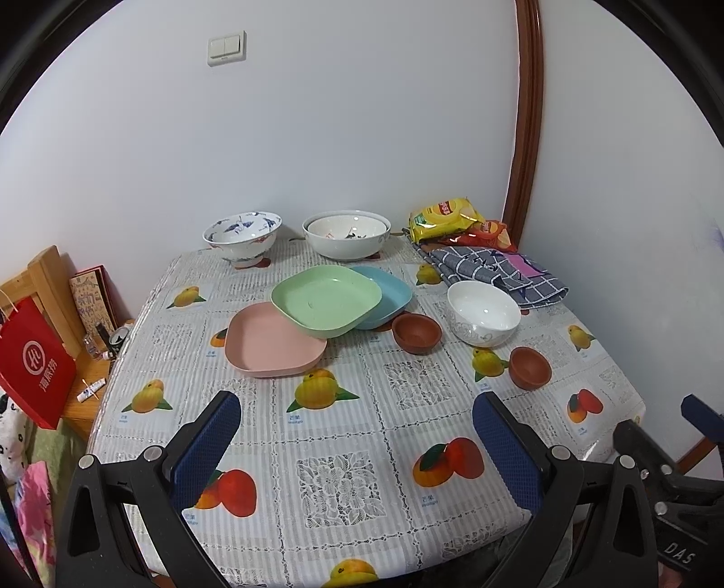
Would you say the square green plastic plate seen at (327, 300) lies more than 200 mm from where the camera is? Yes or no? Yes
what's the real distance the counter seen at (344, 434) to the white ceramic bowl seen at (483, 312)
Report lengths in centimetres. Around 29.5 cm
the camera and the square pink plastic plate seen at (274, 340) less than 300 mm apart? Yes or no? No
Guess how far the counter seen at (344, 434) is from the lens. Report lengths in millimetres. Around 288 mm
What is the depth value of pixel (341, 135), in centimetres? Around 56.3 cm
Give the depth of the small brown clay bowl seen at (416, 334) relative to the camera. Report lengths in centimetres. Around 40.9 cm
